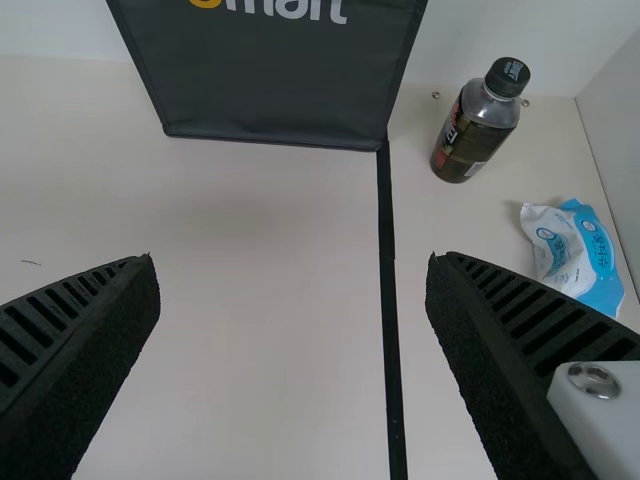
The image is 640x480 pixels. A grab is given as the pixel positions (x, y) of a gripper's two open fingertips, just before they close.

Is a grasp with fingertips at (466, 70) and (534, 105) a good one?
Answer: Yes

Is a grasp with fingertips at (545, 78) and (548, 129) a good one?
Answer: No

